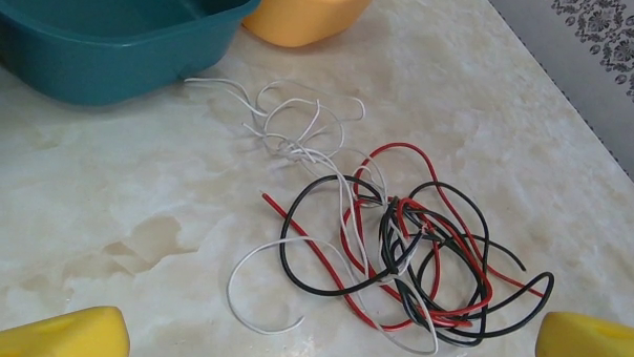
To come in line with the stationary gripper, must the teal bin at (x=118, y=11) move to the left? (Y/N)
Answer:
N.
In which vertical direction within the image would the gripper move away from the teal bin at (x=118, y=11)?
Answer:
Down.
